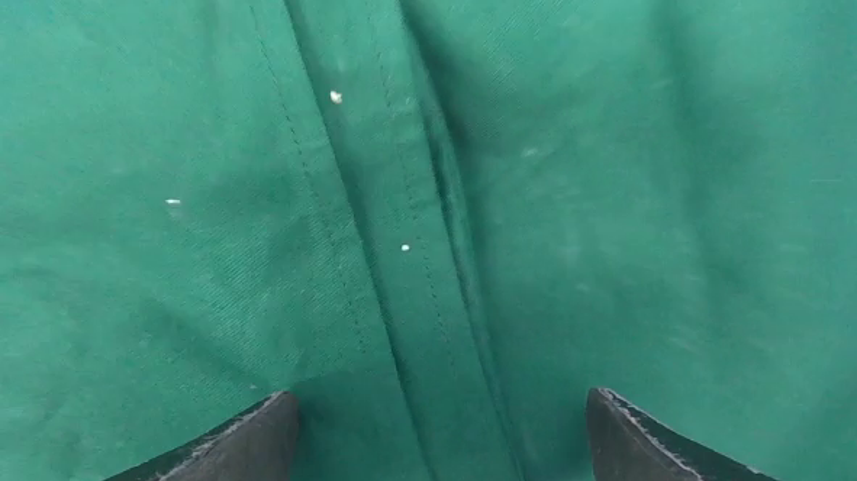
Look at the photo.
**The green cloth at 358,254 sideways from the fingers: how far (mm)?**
left by 21 millimeters

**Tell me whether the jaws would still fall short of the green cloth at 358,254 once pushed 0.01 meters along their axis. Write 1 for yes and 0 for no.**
1

